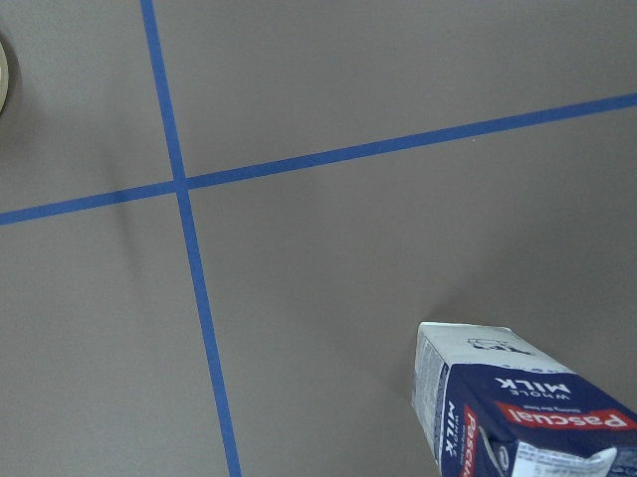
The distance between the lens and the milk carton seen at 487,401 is 222mm.
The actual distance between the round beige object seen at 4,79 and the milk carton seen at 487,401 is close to 429mm.
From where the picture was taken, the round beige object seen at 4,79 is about 378mm away.
